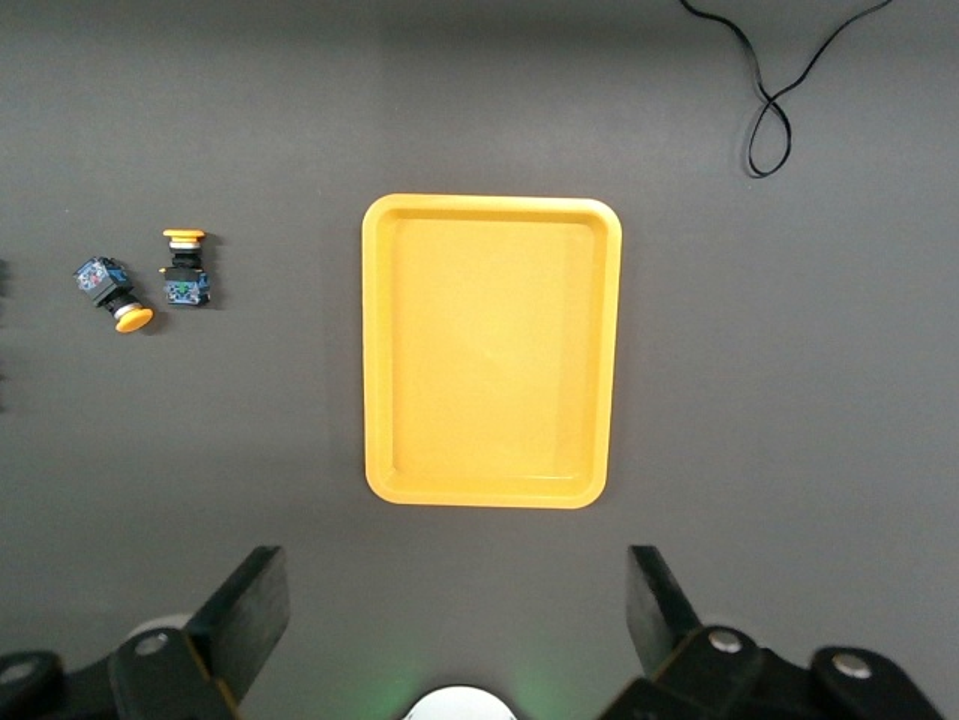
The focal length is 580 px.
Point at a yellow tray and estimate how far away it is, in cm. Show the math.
Location: (490, 293)
Edge pixels: (484, 504), (493, 196)
Span in the image = sqrt((493 - 484)^2 + (504 - 196)^2) = 308 px
Real span ≈ 33.2 cm
Distance = focal length * real span / span in the image = 580 * 33.2 / 308 = 62.5 cm
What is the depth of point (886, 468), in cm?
65.3
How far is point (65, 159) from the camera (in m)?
0.616
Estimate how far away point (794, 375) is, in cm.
63.6
